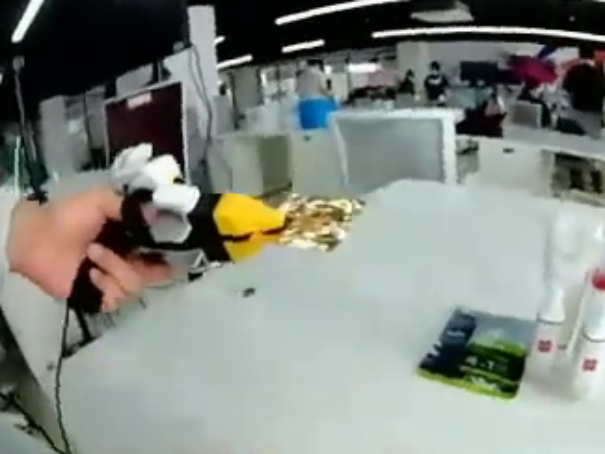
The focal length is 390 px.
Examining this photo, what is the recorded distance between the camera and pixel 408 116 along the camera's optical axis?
1221 millimetres

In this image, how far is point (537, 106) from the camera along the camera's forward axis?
3.289 meters

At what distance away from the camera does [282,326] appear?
1.700ft

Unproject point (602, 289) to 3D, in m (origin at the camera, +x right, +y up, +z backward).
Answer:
(0.279, -0.050, -0.289)

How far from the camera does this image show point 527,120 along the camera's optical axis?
3.331 meters

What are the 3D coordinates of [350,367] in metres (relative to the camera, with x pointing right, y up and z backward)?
(0.052, -0.157, -0.419)

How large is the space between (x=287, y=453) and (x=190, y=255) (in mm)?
194

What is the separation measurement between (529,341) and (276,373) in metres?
0.308

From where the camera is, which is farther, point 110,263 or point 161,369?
point 161,369

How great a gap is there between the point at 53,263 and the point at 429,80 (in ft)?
18.159

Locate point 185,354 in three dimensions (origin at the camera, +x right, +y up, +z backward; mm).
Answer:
(-158, -159, -479)

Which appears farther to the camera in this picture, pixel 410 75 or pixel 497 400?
pixel 410 75

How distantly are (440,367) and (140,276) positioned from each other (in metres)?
0.319

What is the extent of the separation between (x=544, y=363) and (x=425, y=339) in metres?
0.154

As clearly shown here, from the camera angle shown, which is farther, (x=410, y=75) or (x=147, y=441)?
(x=410, y=75)

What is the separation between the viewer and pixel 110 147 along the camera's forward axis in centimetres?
94.5

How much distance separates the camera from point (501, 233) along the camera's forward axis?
2.442 ft

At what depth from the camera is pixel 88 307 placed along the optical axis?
10.89 inches

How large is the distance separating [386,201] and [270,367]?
0.684 meters

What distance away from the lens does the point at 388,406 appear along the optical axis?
1.156 feet

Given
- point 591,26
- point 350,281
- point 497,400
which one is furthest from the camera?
point 591,26

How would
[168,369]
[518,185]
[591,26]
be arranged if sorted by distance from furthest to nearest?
1. [591,26]
2. [518,185]
3. [168,369]

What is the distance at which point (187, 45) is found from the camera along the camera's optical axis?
2.027ft
